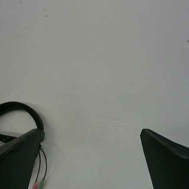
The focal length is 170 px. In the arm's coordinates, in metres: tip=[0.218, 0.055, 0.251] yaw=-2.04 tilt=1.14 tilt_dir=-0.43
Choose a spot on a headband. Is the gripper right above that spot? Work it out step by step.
Headband: pixel (16, 107)
Spot straight below the gripper: (100, 148)
Error right in the image ≈ -0.210 m
Error up in the image ≈ 0.103 m
Image right, in the arm's axes = (cos(yaw), sin(yaw)) = (cos(-2.04), sin(-2.04)) = (-0.452, -0.892)
Image up, in the arm's axes = (-sin(yaw), cos(yaw)) = (0.892, -0.452)
Move = error right × image right + error up × image up = -0.210 × (-0.452, -0.892) + 0.103 × (0.892, -0.452) = (0.187, 0.141) m
Target = tip + move = (0.218, 0.055) + (0.187, 0.141) = (0.405, 0.196) m
Length of the move = √(0.187² + 0.141²) = 0.234 m
Lined up (within 0.02 m)? 0.234 ≥ 0.02, so no
